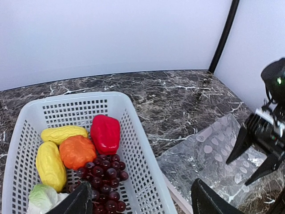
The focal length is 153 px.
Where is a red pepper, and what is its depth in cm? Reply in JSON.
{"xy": [105, 132], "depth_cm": 32.3}
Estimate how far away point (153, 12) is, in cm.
53.7
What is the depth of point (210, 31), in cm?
68.4
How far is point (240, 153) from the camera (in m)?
0.251
